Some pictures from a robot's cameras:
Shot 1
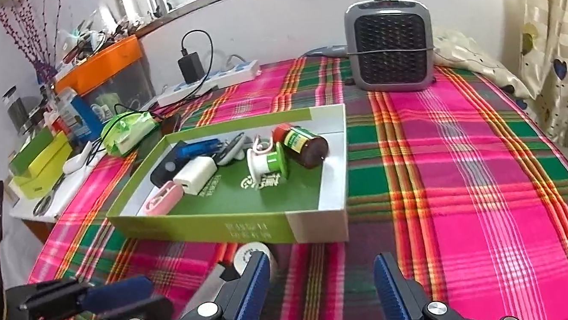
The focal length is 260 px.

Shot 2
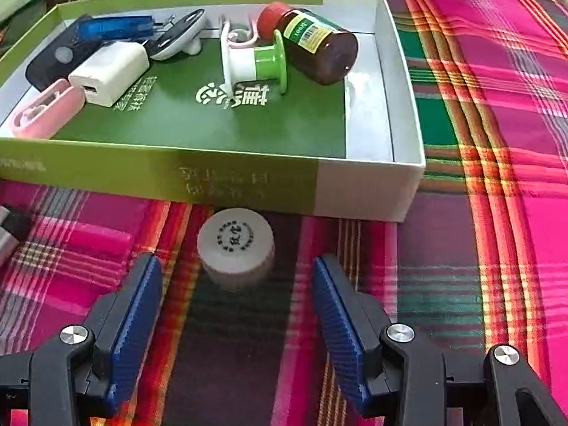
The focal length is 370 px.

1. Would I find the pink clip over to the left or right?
left
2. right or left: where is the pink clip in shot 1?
left
